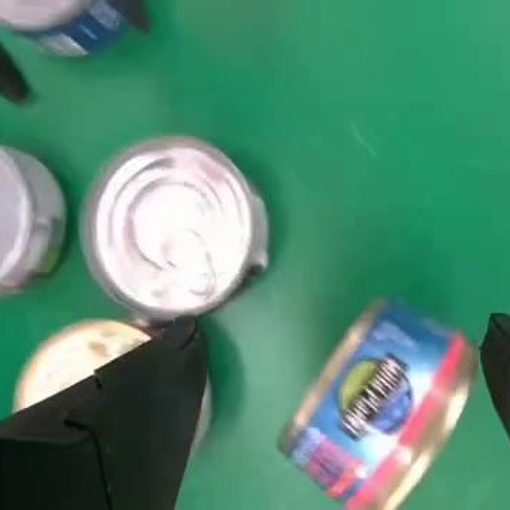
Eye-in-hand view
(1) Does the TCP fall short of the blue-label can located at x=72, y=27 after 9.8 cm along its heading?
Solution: yes
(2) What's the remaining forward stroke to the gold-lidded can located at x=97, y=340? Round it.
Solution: About 9 cm, forward only.
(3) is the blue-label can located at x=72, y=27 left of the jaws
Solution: yes
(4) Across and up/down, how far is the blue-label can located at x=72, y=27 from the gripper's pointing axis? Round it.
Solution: The sideways and vertical offset from the gripper's axis to the blue-label can located at x=72, y=27 is 13 cm to the left and 9 cm up.
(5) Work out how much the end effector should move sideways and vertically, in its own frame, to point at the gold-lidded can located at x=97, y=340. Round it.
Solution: The in-plane displacement from the gripper axis to the gold-lidded can located at x=97, y=340 amounts to 10 cm to the left and 5 cm down.
